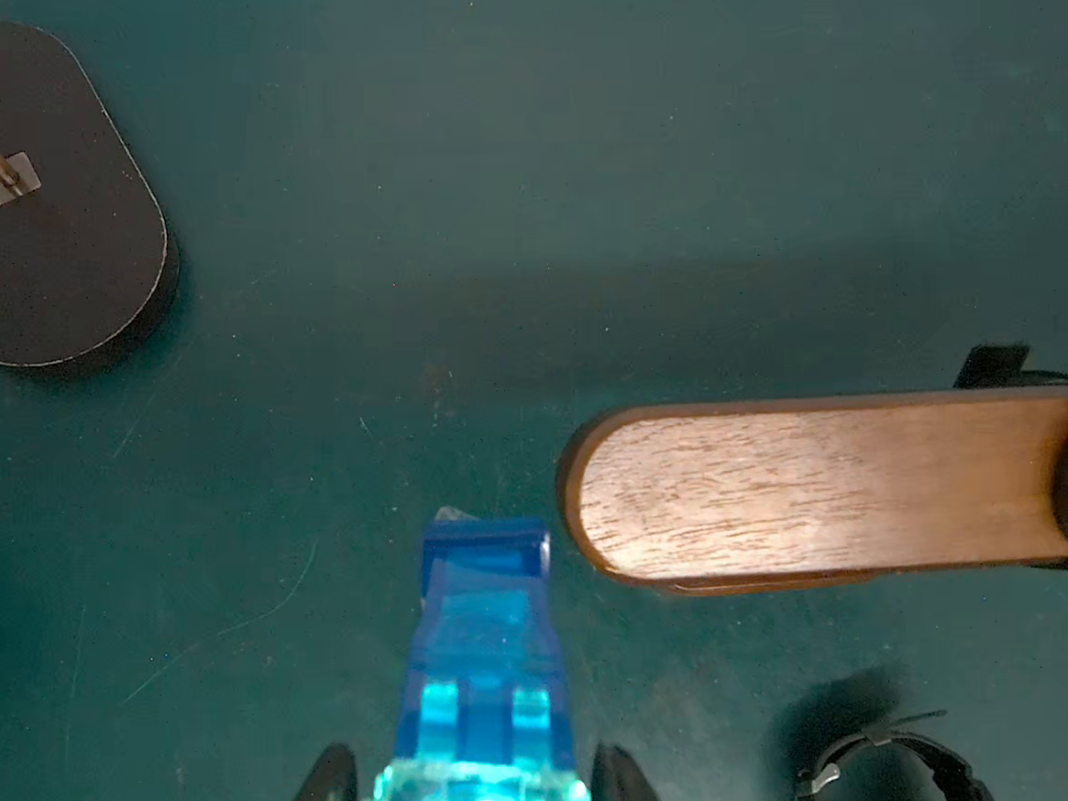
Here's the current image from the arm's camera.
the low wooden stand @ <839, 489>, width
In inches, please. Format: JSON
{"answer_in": 1.8}
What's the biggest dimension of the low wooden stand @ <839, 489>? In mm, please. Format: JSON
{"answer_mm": 133}
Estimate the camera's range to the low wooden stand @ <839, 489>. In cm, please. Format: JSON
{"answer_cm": 16.3}
